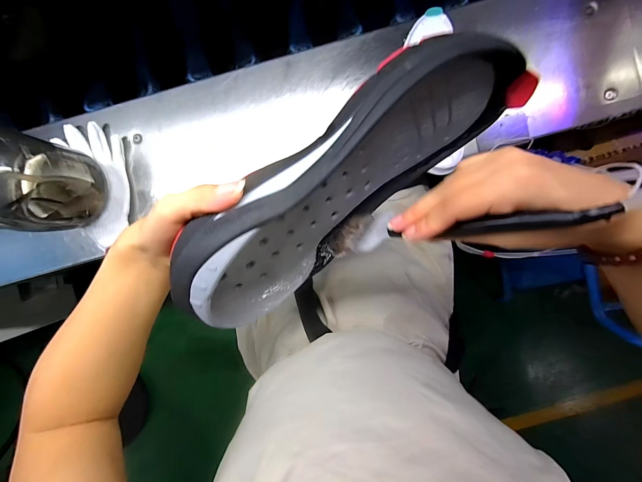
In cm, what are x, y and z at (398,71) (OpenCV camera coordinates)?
(5.0, -11.0, 18.9)

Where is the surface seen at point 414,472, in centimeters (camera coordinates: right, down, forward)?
(4.7, 11.5, 14.5)

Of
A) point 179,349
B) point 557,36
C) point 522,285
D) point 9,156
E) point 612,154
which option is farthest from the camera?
point 179,349

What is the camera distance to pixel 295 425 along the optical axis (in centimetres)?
19.1

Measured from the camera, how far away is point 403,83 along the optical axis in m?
0.187

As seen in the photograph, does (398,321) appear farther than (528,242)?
Yes

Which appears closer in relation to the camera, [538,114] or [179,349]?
[538,114]

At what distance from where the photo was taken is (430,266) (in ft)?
1.483

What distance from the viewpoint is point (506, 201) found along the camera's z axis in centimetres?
16.4

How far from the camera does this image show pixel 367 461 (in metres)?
0.152

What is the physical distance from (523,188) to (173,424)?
157.7cm

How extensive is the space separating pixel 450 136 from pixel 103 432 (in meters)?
0.393

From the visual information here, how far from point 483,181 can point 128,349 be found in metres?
0.297

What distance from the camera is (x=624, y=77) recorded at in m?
0.471

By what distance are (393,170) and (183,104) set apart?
38.9cm

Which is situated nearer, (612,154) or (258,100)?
(258,100)

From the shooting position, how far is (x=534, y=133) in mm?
471

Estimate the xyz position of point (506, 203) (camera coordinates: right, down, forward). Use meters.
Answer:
(0.105, -0.021, 0.165)

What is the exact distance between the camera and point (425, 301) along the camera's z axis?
0.407m

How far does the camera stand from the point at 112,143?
1.535 ft

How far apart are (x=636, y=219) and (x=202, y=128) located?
0.526 metres

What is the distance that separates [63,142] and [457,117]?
22.87 inches

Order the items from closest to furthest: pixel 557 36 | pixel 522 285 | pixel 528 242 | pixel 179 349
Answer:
pixel 528 242 → pixel 557 36 → pixel 522 285 → pixel 179 349
